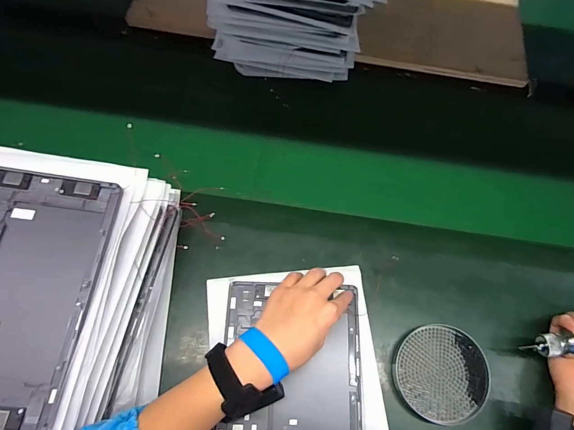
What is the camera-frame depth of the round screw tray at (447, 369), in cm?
43.7
